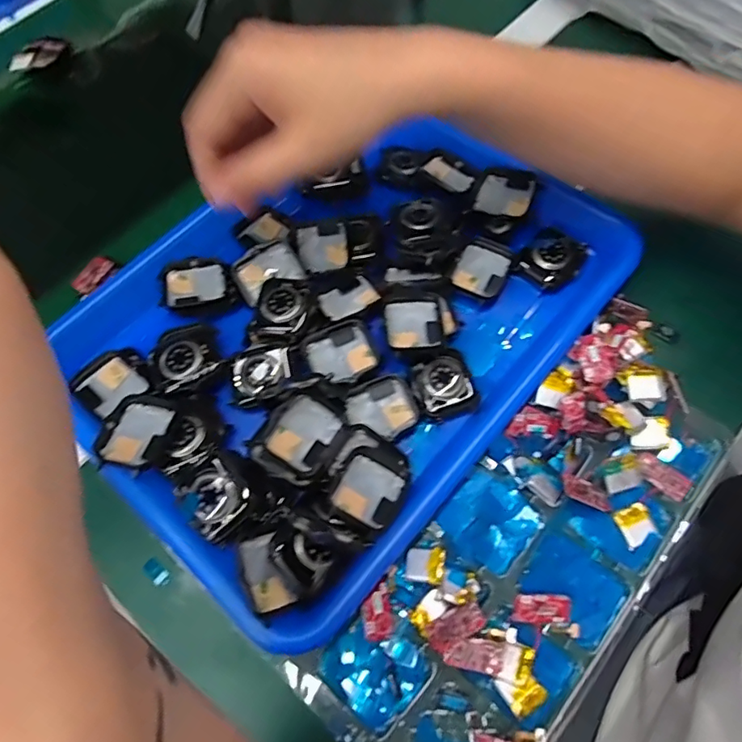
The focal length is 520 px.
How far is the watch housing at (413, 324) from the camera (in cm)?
31.7
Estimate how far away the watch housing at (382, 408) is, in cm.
30.7
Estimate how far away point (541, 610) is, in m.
0.267
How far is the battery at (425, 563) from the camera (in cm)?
28.0
